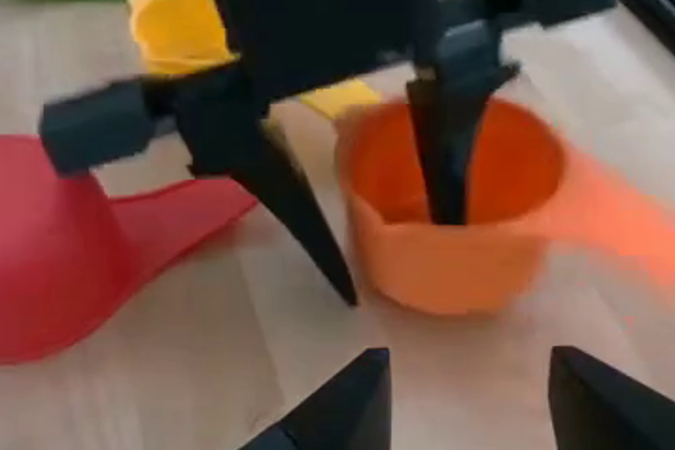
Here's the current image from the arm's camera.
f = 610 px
Are the jaws nearer the red cup located at (x=14, y=256) or the orange cup located at (x=547, y=197)? The orange cup
